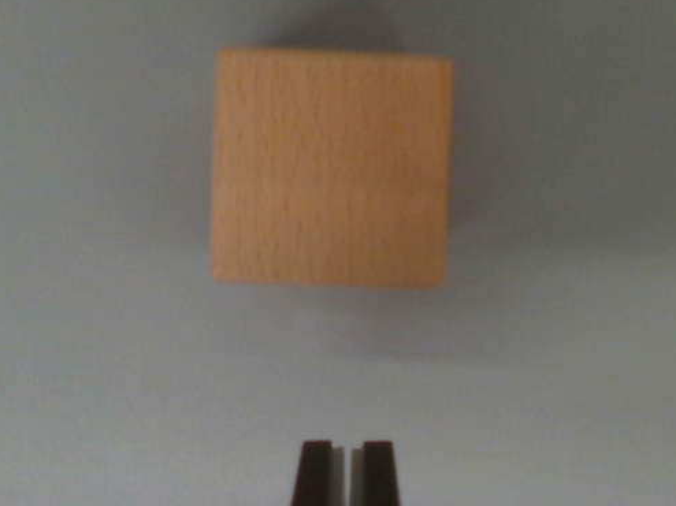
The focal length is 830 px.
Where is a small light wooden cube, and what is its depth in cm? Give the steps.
Pixel: (334, 140)
Edge pixels: (213, 164), (447, 171)
Span in the image = √((447 − 213)² + (171 − 164)²) = 234 px
Real span ≈ 4.4 cm
Distance from the camera = focal length × real span ÷ span in the image = 830 × 4.4 ÷ 234 = 15.6 cm
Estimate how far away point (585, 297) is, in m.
0.20
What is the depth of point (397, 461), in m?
0.20
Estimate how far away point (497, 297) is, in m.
0.20
